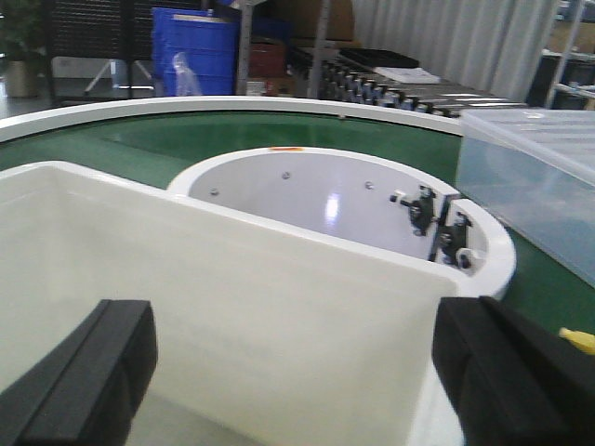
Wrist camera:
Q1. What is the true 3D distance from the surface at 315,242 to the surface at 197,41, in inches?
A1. Around 108.8 inches, point to point.

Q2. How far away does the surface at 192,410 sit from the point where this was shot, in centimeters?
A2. The camera is 42.5 centimeters from the surface at 192,410.

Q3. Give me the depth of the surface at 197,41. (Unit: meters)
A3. I'd estimate 2.814 meters.

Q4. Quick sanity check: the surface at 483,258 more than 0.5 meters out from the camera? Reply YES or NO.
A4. YES.

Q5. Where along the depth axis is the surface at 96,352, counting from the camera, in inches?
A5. 3.8 inches from the camera.

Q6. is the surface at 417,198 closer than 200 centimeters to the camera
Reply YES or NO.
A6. YES.

